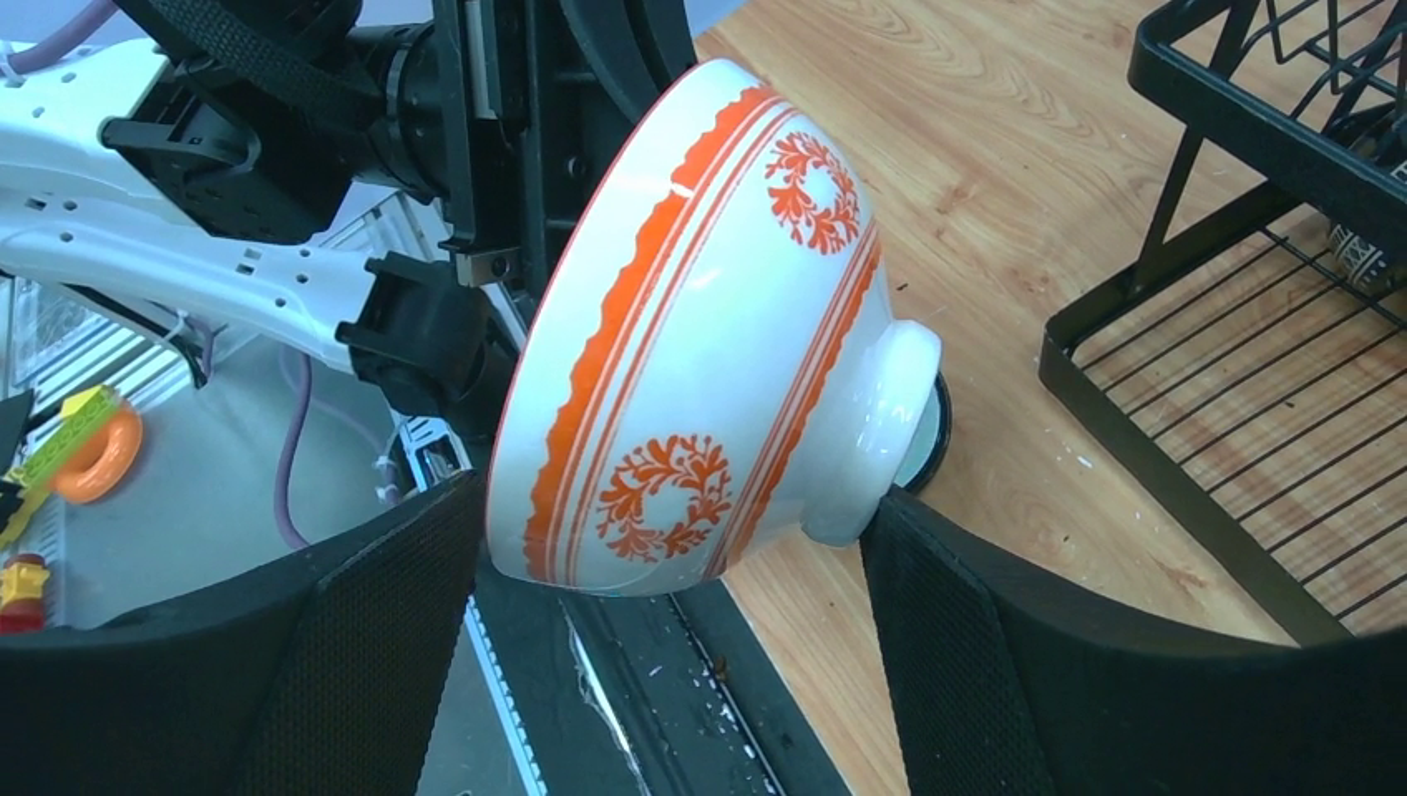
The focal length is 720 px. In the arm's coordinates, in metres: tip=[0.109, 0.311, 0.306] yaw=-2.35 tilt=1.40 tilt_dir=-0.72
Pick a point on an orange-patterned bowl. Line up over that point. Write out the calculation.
Orange-patterned bowl: at (725, 377)
Spot straight below the gripper: (668, 487)
Offset right in the picture ≈ 0.025 m
Offset up in the picture ≈ -0.001 m
Picture right, in the arm's axes = (cos(yaw), sin(yaw)) = (cos(-2.35), sin(-2.35)) = (-0.703, -0.711)
Picture up, in the arm's axes = (-sin(yaw), cos(yaw)) = (0.711, -0.703)
Move = offset right · picture right + offset up · picture up = 0.025 · (-0.703, -0.711) + (-0.001) · (0.711, -0.703) = (-0.018, -0.017) m
Target = tip + move = (0.109, 0.311) + (-0.018, -0.017) = (0.091, 0.294) m
Length of the move = √((-0.018)² + (-0.017)²) = 0.025 m
Lined up before the move (within 0.02 m)? 0.025 ≥ 0.02, so no
